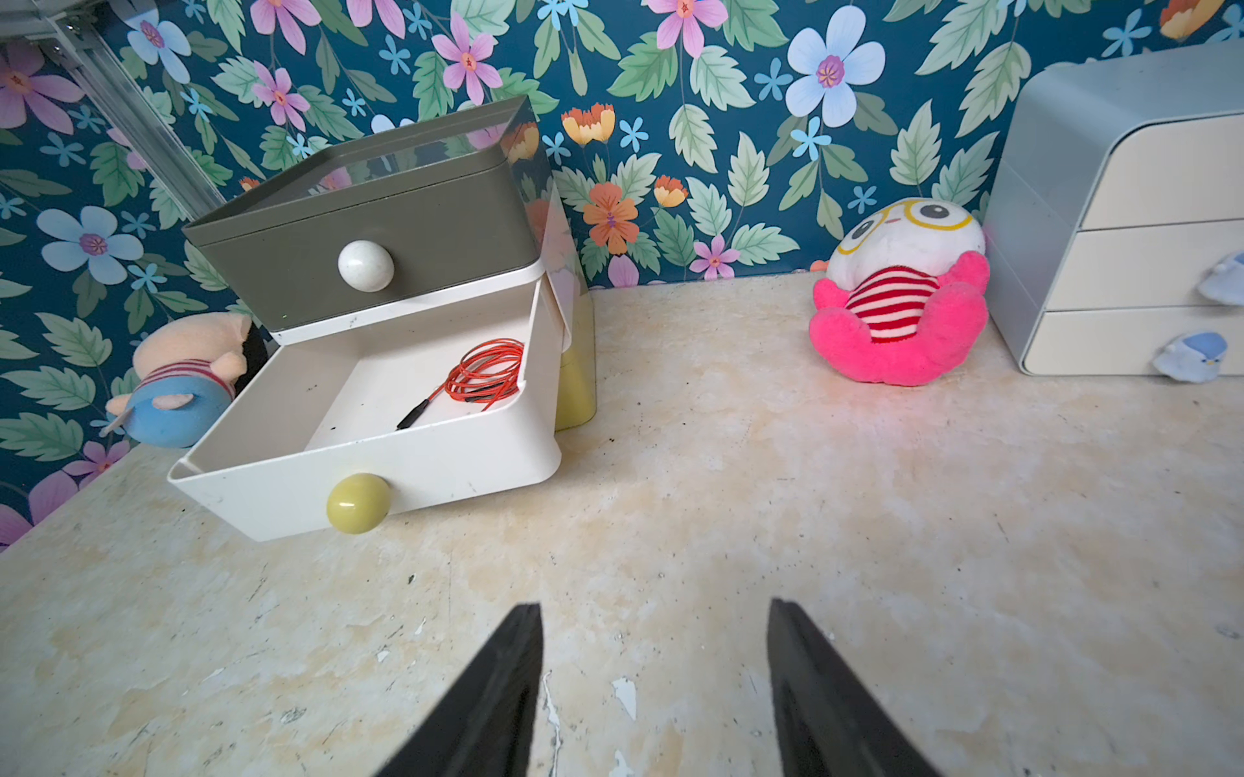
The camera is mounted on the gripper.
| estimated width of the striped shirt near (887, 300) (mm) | 58 |
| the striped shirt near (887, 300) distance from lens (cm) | 33.2 |
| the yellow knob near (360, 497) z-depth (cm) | 22.1 |
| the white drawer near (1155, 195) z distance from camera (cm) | 24.6 |
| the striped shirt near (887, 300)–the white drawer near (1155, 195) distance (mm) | 142 |
